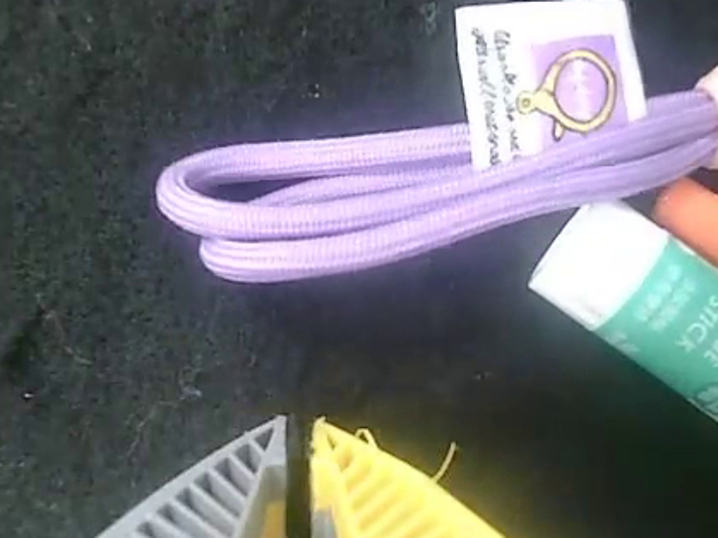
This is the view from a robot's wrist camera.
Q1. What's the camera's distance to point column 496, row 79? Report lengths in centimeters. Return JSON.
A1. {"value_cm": 13.9}

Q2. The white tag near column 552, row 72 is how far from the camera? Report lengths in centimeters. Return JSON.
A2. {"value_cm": 13.9}

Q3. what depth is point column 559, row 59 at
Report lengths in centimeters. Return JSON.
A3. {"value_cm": 13.9}

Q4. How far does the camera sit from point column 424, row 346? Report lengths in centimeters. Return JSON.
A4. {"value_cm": 14.6}

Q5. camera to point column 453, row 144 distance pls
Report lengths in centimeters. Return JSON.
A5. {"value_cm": 13.8}

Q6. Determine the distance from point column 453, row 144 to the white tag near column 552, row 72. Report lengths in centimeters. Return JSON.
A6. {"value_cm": 2.2}

